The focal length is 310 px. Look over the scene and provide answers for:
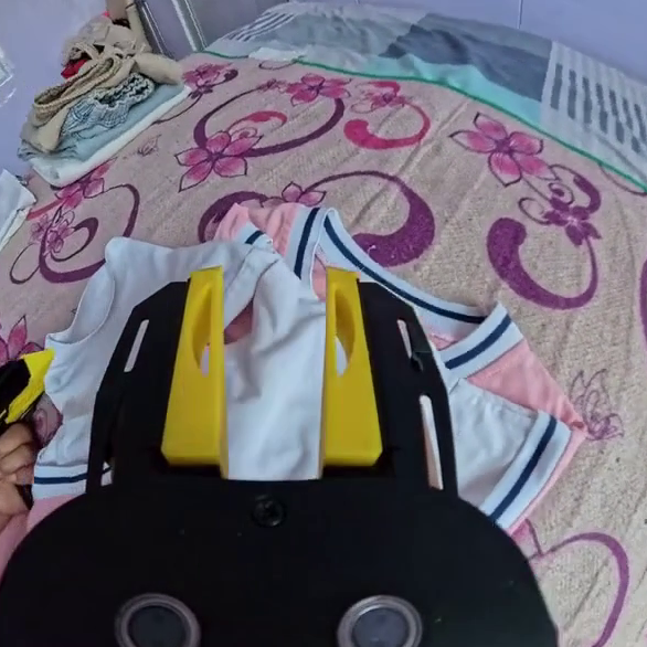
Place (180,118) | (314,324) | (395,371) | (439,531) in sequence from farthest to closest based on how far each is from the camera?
(180,118) > (314,324) > (395,371) > (439,531)

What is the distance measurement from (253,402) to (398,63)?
643 millimetres

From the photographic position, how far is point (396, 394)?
7.8 centimetres

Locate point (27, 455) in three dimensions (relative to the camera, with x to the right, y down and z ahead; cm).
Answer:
(-29.6, 15.5, 21.5)

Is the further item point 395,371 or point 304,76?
point 304,76

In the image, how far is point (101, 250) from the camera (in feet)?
1.13

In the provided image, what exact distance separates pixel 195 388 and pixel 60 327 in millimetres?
372

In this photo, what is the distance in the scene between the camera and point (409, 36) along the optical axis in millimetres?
535

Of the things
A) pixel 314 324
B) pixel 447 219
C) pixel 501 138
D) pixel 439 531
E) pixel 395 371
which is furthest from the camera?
pixel 501 138

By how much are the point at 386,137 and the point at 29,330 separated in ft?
1.80

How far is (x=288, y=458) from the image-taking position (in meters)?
0.20

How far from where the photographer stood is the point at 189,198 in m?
0.35

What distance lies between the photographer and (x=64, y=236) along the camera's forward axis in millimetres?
367

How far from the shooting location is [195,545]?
4.3 cm

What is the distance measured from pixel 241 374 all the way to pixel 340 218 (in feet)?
0.60

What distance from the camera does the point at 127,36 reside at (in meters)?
1.11

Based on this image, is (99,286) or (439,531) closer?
(439,531)

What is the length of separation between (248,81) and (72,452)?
678 millimetres

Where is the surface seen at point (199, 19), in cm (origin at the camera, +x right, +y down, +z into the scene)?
(-63.1, -166.7, 108.2)

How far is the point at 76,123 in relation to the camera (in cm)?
34.7

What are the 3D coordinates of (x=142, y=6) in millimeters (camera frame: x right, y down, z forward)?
(-1033, -1903, 1008)

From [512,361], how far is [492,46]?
29.07 inches
